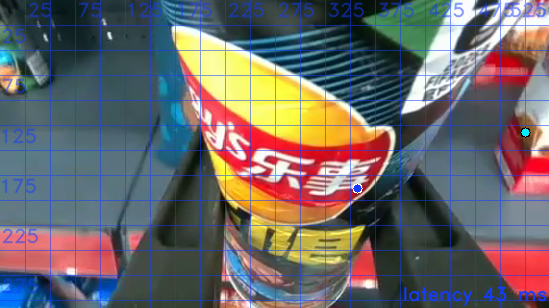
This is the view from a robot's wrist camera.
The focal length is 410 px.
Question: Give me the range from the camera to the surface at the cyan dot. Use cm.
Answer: About 30.9 centimetres.

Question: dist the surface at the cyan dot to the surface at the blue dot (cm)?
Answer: About 29.2 centimetres.

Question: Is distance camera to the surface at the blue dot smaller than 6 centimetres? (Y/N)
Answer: N.

